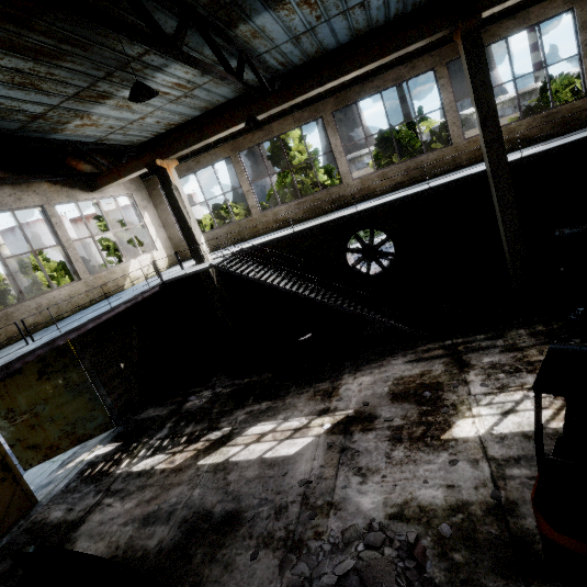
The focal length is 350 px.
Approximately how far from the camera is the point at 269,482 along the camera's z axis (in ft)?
24.3

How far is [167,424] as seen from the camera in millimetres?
11304

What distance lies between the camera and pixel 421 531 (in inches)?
210

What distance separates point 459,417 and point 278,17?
34.4 ft

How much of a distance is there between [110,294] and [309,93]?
965cm

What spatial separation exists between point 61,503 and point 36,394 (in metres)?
3.68

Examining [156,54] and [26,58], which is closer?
[26,58]

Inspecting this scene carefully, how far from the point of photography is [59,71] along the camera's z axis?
8.08 meters

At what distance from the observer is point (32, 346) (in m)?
8.20

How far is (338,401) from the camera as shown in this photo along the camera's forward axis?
909cm

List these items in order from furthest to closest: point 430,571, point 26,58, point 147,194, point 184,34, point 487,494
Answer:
point 147,194, point 26,58, point 184,34, point 487,494, point 430,571

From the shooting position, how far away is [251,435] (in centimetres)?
914

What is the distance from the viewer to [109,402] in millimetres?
12051

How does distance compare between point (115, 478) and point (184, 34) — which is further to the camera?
point (115, 478)

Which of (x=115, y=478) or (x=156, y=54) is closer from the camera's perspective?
(x=156, y=54)

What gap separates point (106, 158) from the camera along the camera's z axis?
46.5ft

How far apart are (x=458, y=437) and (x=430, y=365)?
258 centimetres

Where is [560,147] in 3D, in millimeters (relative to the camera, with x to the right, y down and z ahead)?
(7403, -4054, 9279)

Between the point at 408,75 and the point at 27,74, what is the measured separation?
10.9 meters

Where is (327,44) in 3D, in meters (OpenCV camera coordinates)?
(1.17, -8.44, 11.41)

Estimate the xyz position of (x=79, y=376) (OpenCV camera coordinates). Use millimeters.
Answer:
(-6888, 2661, 11758)

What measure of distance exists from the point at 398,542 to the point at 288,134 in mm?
28988

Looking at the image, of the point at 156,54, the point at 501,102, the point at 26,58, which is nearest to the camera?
the point at 26,58
